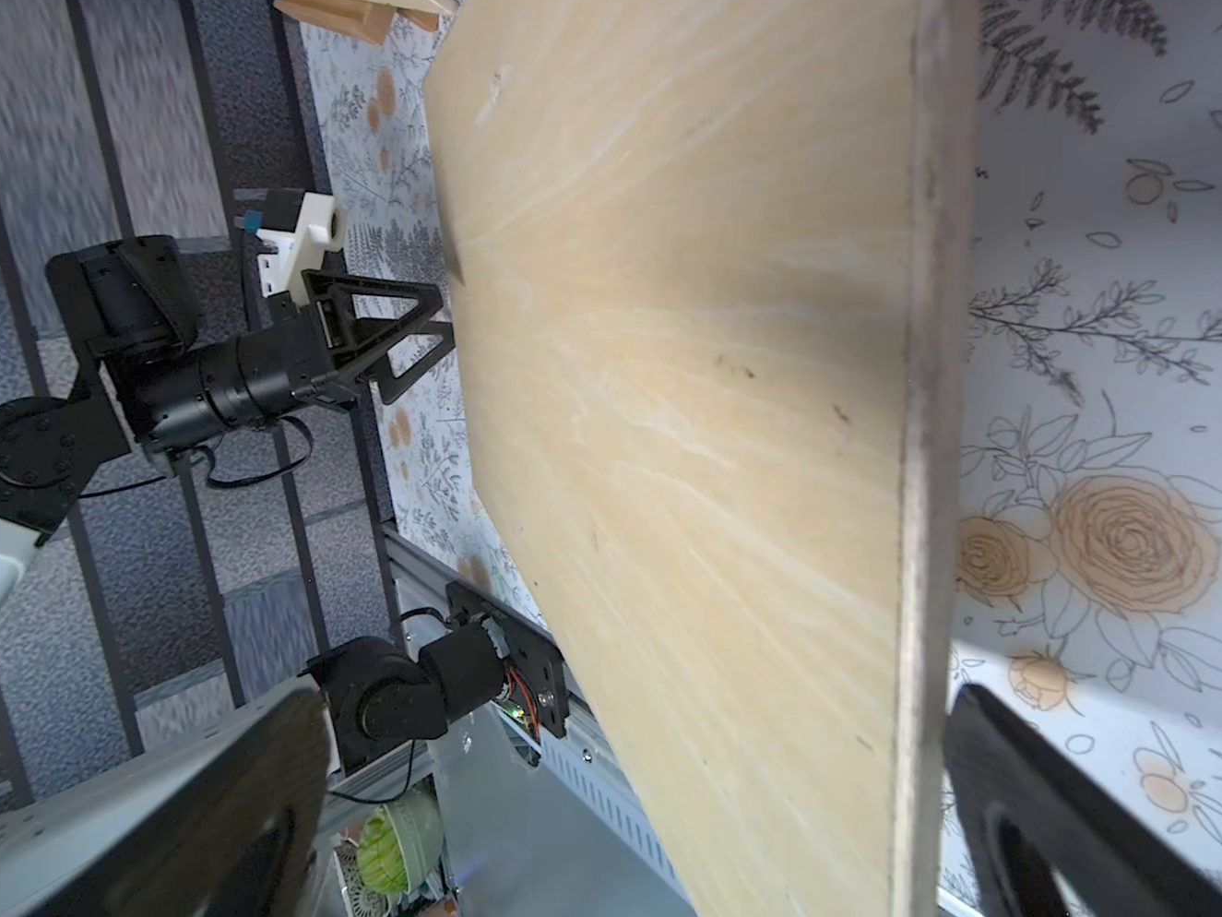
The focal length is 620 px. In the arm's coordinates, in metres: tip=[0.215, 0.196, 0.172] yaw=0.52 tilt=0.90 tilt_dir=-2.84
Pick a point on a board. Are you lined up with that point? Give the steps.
Board: pixel (704, 77)
Where the gripper would land if it went straight down: (778, 625)
Gap right in the picture ≈ -0.028 m
Gap up in the picture ≈ 0.091 m
Picture right, in the arm's axes = (cos(yaw), sin(yaw)) = (cos(0.52), sin(0.52)) = (0.868, 0.497)
Picture up, in the arm's axes = (-sin(yaw), cos(yaw)) = (-0.497, 0.868)
Move = gap right × picture right + gap up × picture up = -0.028 × (0.868, 0.497) + 0.091 × (-0.497, 0.868) = (-0.070, 0.065) m
New position = tip + move = (0.215, 0.196) + (-0.070, 0.065) = (0.145, 0.261) m
Distance to move = √((-0.070)² + 0.065²) = 0.096 m
Lined up (within 0.02 m)? 0.096 ≥ 0.02, so no
